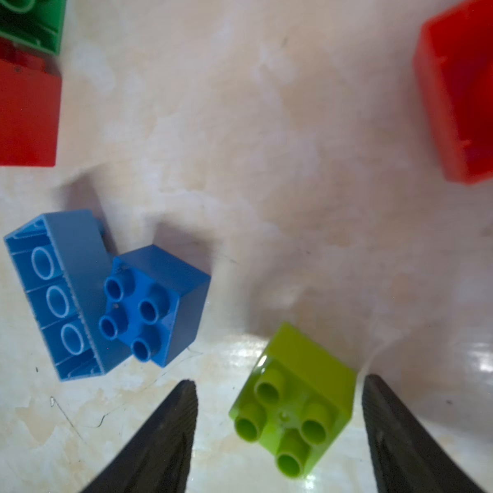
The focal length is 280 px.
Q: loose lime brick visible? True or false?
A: true
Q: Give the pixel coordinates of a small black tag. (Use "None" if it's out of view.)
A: None
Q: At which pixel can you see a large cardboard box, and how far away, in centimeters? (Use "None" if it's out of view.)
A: None
